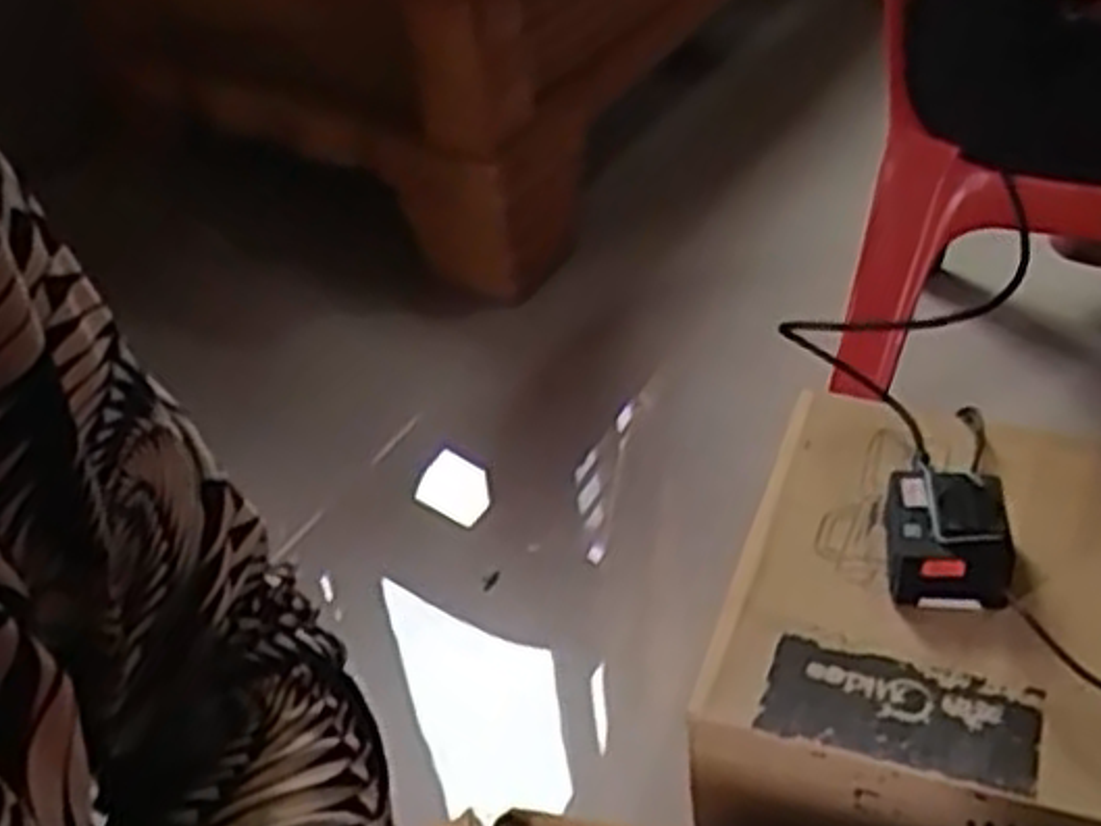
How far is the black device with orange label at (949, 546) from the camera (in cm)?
82.3
